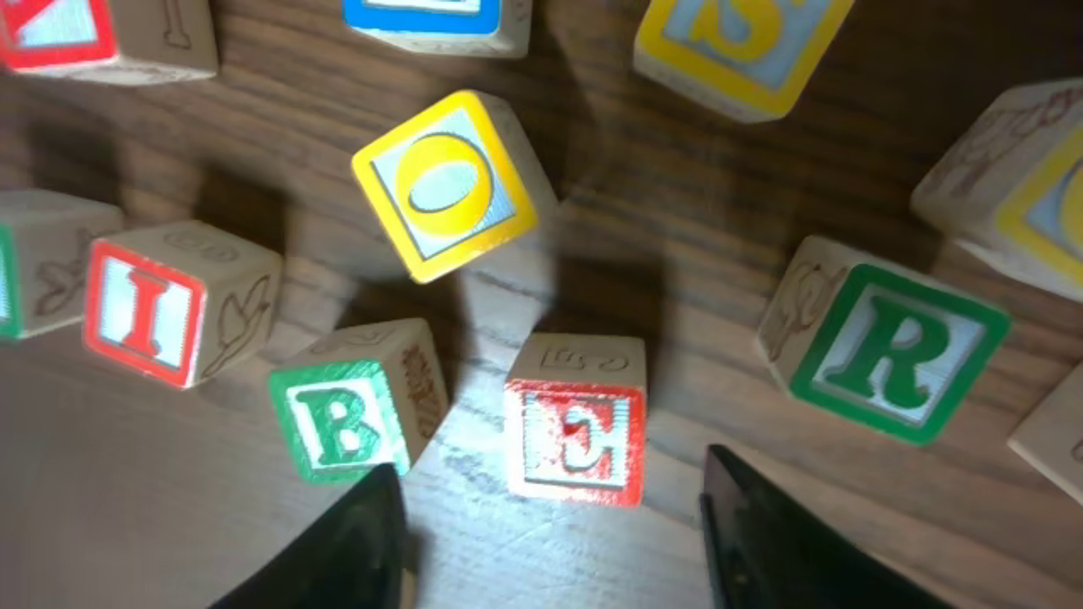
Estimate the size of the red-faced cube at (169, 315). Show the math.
True size ≈ 4.1 cm
Edge pixels: (146, 374), (206, 225)
Size in pixels = √((206 - 146)² + (374 - 225)²) = 161 px
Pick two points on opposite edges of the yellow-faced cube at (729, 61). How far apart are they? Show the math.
True size ≈ 3.2 cm
Edge pixels: (633, 61), (818, 61)
Size in pixels = 818 - 633 = 185 px
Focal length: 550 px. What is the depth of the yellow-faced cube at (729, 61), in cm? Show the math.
Depth = focal length × true size / size in pixels = 550 × 3.2 / 185 = 9.5 cm
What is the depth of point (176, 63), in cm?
12.6
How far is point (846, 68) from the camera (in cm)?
11.7
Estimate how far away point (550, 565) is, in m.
0.17
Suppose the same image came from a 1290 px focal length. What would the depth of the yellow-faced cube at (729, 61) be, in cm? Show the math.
Depth = focal length × true size / size in pixels = 1290 × 3.2 / 185 = 22.3 cm
